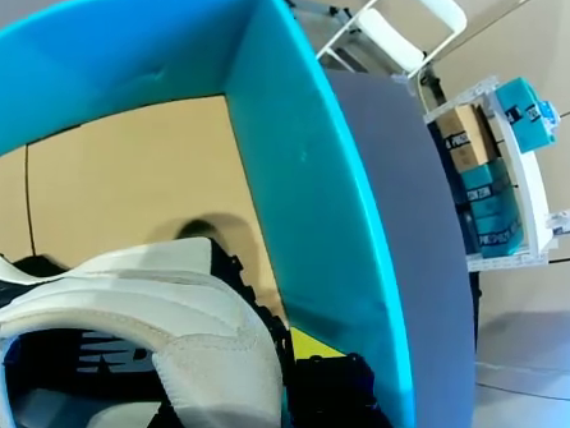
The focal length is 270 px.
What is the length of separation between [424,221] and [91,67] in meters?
0.40

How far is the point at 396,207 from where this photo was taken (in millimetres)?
314

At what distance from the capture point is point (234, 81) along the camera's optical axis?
215 mm

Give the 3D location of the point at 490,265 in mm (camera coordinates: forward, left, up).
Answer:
(933, -923, -209)

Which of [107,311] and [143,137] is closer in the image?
[107,311]

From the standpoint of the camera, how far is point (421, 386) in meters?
0.28

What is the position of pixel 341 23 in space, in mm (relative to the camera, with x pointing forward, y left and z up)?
(1603, -436, 1416)

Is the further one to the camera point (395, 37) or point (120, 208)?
point (395, 37)

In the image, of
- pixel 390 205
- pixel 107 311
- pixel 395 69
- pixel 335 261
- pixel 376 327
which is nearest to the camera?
pixel 107 311

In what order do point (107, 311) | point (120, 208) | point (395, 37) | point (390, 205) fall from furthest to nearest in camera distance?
point (395, 37), point (390, 205), point (120, 208), point (107, 311)

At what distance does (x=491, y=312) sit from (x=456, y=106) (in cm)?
128.3

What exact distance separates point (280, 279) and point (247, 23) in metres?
0.21

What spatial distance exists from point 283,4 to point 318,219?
135mm

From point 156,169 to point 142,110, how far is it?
0.06 meters

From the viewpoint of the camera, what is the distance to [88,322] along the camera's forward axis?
0.06m

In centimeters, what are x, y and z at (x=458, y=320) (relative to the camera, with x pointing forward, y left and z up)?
(33.1, -27.1, -15.8)

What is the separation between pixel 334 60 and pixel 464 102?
816 mm

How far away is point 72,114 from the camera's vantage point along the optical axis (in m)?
0.17

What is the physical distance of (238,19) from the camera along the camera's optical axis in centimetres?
15.4

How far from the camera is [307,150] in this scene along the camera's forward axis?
0.14 metres

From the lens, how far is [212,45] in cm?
17.4

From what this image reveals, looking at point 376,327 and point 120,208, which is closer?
point 376,327

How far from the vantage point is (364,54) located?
62.97 inches
